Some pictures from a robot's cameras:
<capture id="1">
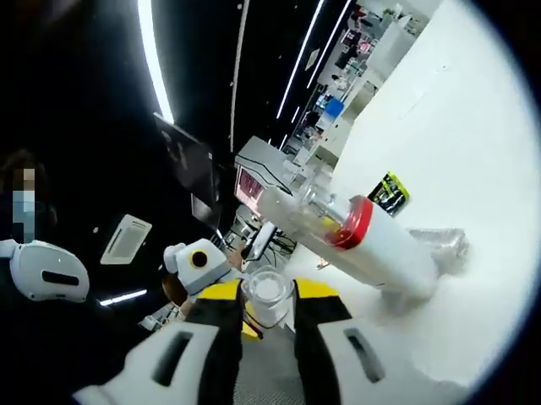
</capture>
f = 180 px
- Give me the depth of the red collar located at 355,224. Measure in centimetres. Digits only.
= 9.9
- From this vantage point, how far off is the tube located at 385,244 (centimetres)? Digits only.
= 9.7
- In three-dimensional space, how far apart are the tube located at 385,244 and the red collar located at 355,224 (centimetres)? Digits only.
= 2.8
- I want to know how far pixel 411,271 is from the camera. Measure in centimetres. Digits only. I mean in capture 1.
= 9.6
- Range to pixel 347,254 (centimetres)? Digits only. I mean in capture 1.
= 11.1
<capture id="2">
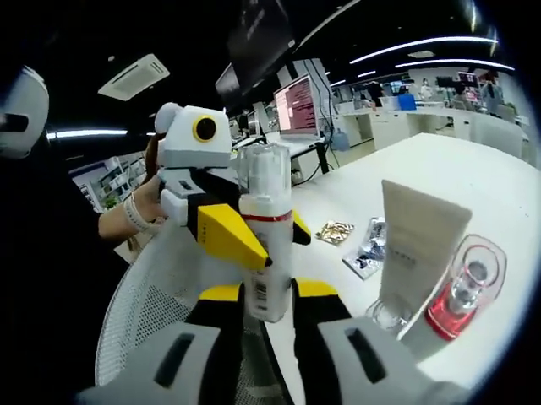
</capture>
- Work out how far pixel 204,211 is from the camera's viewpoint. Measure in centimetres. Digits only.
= 9.6
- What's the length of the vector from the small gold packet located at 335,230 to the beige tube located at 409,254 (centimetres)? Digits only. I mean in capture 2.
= 26.9
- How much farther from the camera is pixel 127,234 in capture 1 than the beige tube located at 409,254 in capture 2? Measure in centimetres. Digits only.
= 199.5
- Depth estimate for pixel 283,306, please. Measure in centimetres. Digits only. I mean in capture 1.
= 9.9
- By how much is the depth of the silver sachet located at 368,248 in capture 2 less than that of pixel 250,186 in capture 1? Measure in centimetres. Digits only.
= 51.3
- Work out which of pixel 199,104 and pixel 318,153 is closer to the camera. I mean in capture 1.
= pixel 199,104
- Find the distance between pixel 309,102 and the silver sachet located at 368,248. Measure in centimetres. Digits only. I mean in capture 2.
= 48.7
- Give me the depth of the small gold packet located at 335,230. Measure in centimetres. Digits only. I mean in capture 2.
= 34.3
